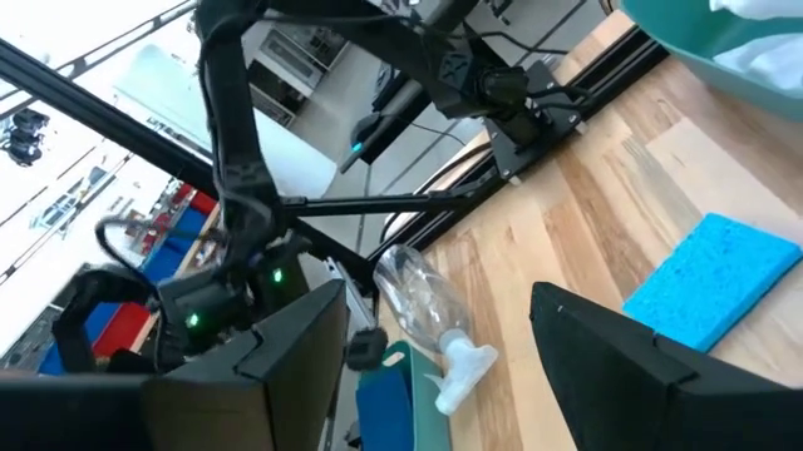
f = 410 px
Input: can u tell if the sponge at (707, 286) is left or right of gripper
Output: right
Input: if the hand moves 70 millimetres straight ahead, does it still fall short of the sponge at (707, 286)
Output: yes
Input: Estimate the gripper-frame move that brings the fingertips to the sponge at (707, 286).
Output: right: 210 millimetres, then down: 87 millimetres, then forward: 164 millimetres
